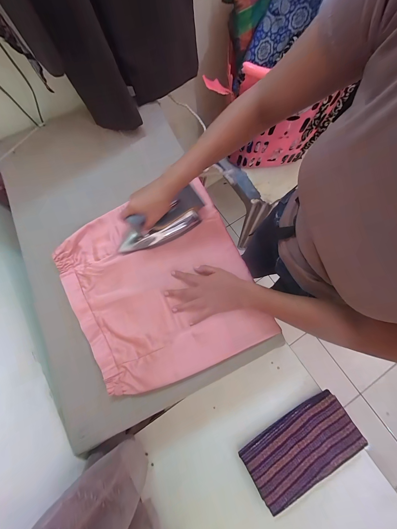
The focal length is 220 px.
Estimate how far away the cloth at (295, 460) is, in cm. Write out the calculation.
Edge pixels: (254, 484), (348, 414)
Physical size ≈ 27.7 cm
Size in pixels = √((348 − 254)² + (484 − 414)²) = 117 px
Depth = focal length × physical size / size in pixels = 220 × 27.7 / 117 = 52.1 cm
